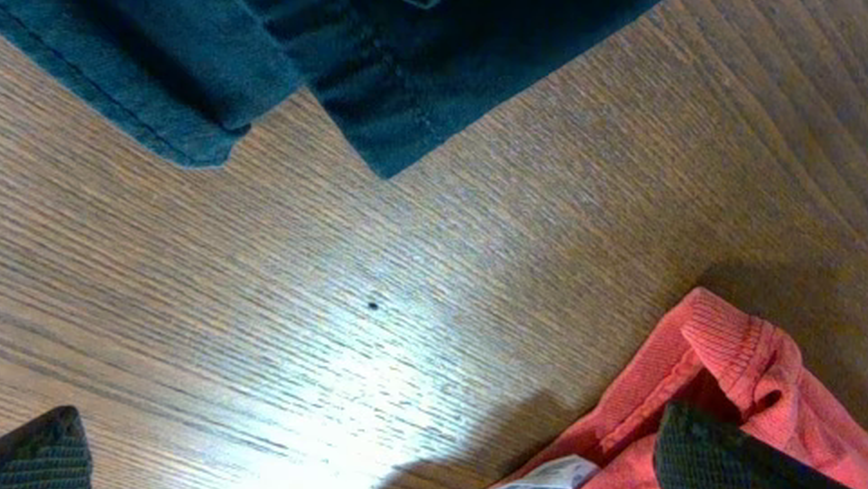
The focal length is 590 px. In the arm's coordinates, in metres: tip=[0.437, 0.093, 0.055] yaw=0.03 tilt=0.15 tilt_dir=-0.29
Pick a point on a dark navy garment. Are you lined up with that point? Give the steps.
Dark navy garment: at (192, 8)
Going straight down, the gripper lands at: (337, 241)
Offset right in the picture ≈ -0.024 m
Offset up in the picture ≈ 0.062 m
Picture right, in the arm's axes = (cos(yaw), sin(yaw)) = (cos(0.03), sin(0.03)) = (1.000, 0.030)
Picture up, in the arm's axes = (-sin(yaw), cos(yaw)) = (-0.030, 1.000)
Move = offset right × picture right + offset up × picture up = -0.024 × (1.000, 0.030) + 0.062 × (-0.030, 1.000) = (-0.026, 0.061) m
Target = tip + move = (0.437, 0.093) + (-0.026, 0.061) = (0.411, 0.154) m
Length of the move = √((-0.026)² + 0.061²) = 0.066 m
Lined up (within 0.02 m)? 0.066 ≥ 0.02, so no
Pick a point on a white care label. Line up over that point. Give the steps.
White care label: at (545, 488)
Going straight down, the gripper lands at: (337, 241)
Offset right in the picture ≈ 0.067 m
Offset up in the picture ≈ -0.095 m
Picture right, in the arm's axes = (cos(yaw), sin(yaw)) = (cos(0.03), sin(0.03)) = (1.000, 0.030)
Picture up, in the arm's axes = (-sin(yaw), cos(yaw)) = (-0.030, 1.000)
Move = offset right × picture right + offset up × picture up = 0.067 × (1.000, 0.030) + (-0.095) × (-0.030, 1.000) = (0.070, -0.093) m
Target = tip + move = (0.437, 0.093) + (0.070, -0.093) = (0.507, 0.000) m
Length of the move = √(0.070² + (-0.093)²) = 0.116 m
Lined up before moving (within 0.02 m)? 0.116 ≥ 0.02, so no
